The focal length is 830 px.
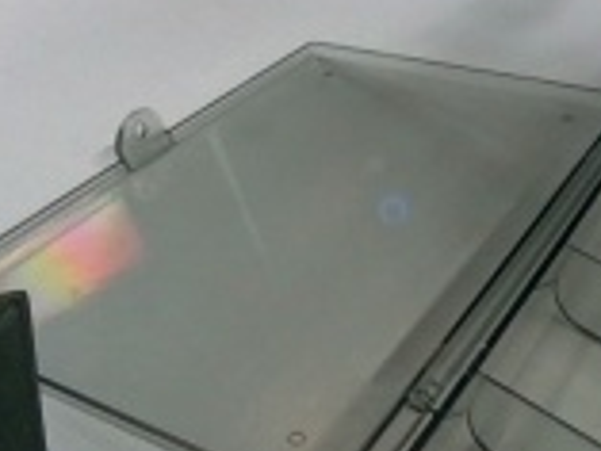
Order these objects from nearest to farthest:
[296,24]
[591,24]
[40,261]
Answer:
[40,261] → [296,24] → [591,24]

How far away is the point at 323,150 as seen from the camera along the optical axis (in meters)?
0.283

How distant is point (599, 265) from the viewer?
22.7 centimetres

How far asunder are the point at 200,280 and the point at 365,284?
0.047m

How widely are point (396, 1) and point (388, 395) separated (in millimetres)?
211

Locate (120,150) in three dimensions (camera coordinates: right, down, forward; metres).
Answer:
(-0.055, -0.022, 0.264)

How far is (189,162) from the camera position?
26.8cm

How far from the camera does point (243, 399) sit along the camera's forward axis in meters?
0.205

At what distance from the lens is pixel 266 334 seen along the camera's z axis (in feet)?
0.725

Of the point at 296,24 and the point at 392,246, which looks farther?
the point at 296,24

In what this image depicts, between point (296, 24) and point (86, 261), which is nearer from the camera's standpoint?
point (86, 261)

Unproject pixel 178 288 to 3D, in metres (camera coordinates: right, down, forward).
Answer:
(-0.033, 0.017, 0.229)

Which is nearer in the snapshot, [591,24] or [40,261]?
[40,261]

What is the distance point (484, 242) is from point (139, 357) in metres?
0.115

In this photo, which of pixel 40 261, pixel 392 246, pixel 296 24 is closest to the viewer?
pixel 40 261

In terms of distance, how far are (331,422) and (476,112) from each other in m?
0.155

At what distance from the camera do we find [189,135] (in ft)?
0.909

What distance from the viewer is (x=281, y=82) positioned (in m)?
0.308

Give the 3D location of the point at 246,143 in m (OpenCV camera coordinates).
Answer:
(-0.017, -0.027, 0.279)

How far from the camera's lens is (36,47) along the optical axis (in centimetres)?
29.9

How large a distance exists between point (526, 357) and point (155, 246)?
0.109 meters

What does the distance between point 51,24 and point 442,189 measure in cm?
15.2

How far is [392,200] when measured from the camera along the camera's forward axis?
0.884 ft
